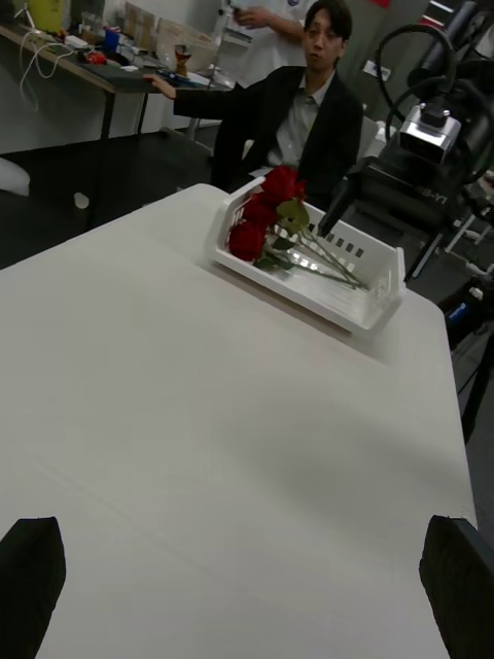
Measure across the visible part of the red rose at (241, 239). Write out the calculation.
Real size ≈ 6.6 cm
Endpoints: (230, 236), (261, 245)
Size in pixels = sqrt((261 - 230)^2 + (245 - 236)^2) = 32 px
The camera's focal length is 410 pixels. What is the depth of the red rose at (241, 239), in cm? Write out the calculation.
Distance from the camera = focal length * real size / size in pixels = 410 * 6.6 / 32 = 84.6 cm
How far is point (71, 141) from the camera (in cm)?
260.1
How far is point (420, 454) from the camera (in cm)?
58.3
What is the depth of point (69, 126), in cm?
251.6
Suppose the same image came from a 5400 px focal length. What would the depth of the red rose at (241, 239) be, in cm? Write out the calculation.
Distance from the camera = focal length * real size / size in pixels = 5400 * 6.6 / 32 = 1113.8 cm
